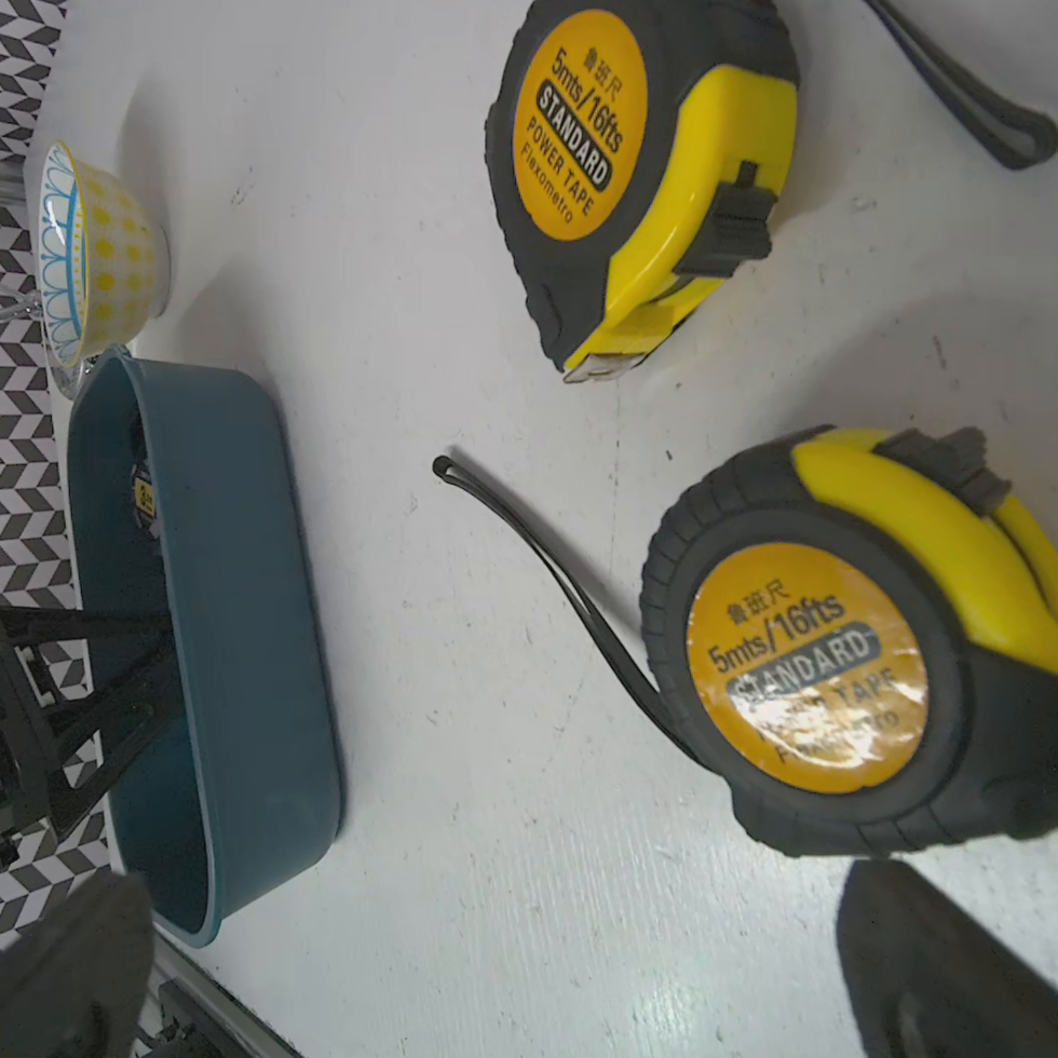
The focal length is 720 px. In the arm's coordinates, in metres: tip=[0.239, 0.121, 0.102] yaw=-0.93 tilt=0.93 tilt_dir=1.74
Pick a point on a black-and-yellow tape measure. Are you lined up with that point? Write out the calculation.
Black-and-yellow tape measure: at (860, 654)
Spot straight below the gripper: (717, 748)
Error right in the image ≈ 0.024 m
Error up in the image ≈ 0.023 m
Image right, in the arm's axes = (cos(yaw), sin(yaw)) = (cos(-0.93), sin(-0.93)) = (0.598, -0.802)
Image up, in the arm's axes = (-sin(yaw), cos(yaw)) = (0.802, 0.598)
Move = error right * image right + error up * image up = 0.024 * (0.598, -0.802) + 0.023 * (0.802, 0.598) = (0.033, -0.005) m
Goal = tip + move = (0.239, 0.121) + (0.033, -0.005) = (0.272, 0.116) m
Length of the move = sqrt(0.033^2 + (-0.005)^2) = 0.033 m
Lined up (within 0.02 m)? 0.033 >= 0.02, so no
